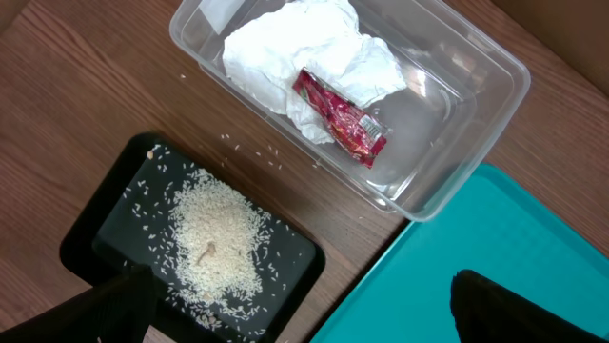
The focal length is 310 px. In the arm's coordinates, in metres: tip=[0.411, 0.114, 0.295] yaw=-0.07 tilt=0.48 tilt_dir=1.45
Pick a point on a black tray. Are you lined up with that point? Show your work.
Black tray: at (107, 242)
Spot straight below the gripper: (298, 204)
Gap right in the picture ~ -0.244 m
Gap up in the picture ~ -0.052 m
Picture right, in the arm's axes = (cos(yaw), sin(yaw)) = (cos(-0.07), sin(-0.07)) = (0.998, -0.070)
Picture up, in the arm's axes = (-sin(yaw), cos(yaw)) = (0.070, 0.998)
Move = gap right * picture right + gap up * picture up = -0.244 * (0.998, -0.070) + (-0.052) * (0.070, 0.998) = (-0.247, -0.035) m
New position = tip + move = (0.411, 0.114) + (-0.247, -0.035) = (0.164, 0.079) m
Length of the move = sqrt((-0.247)**2 + (-0.035)**2) = 0.249 m
Lined up (within 0.02 m)? 0.249 >= 0.02, so no
